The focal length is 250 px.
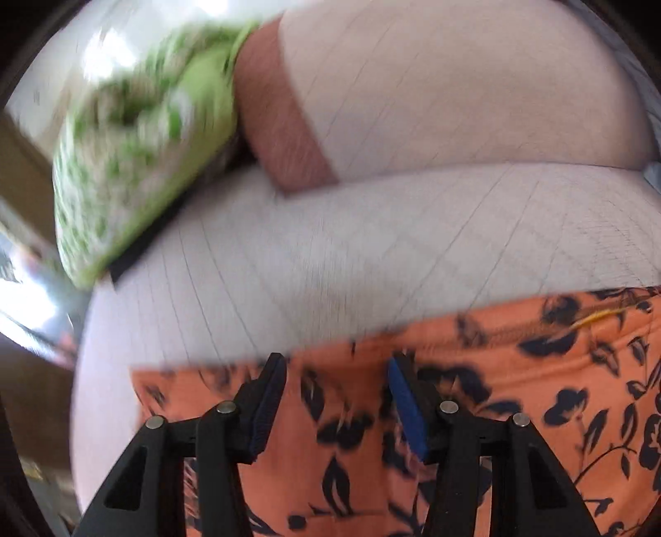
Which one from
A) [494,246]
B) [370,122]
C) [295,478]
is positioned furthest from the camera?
[370,122]

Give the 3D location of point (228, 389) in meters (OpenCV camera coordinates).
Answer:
(-0.067, 0.062, 0.146)

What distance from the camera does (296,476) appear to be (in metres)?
0.107

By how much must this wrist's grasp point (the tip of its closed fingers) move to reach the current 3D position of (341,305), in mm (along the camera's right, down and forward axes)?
(3, -28, 21)

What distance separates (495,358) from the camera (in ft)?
0.333

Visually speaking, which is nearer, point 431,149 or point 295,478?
point 295,478

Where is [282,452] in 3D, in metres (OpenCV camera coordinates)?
(-0.027, 0.085, 0.116)

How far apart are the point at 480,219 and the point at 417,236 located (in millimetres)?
46

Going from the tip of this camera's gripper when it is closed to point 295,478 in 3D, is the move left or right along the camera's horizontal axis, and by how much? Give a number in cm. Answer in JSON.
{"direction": "left", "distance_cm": 2.1}

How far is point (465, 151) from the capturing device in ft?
0.618

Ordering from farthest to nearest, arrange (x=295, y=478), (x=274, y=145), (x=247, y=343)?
(x=274, y=145) → (x=247, y=343) → (x=295, y=478)

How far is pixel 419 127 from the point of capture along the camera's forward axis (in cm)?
18.2

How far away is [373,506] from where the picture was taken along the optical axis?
0.089 metres

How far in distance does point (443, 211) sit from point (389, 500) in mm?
175

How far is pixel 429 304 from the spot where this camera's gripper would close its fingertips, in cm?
5.7

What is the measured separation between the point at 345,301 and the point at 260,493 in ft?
0.408

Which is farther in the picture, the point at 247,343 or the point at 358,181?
the point at 358,181

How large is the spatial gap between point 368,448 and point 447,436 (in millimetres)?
54

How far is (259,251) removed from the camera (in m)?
0.204

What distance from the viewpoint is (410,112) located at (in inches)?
6.80

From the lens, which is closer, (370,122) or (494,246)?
(494,246)

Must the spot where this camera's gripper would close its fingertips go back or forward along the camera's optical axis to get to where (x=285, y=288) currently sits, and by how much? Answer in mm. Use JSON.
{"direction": "forward", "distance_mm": 44}

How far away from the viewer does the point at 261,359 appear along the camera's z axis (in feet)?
0.496

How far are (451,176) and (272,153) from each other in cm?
17.1

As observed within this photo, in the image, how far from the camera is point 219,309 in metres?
0.187

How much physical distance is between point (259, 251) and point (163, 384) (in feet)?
0.457

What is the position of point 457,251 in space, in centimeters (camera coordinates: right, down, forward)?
(7.3, -2.4, 14.2)
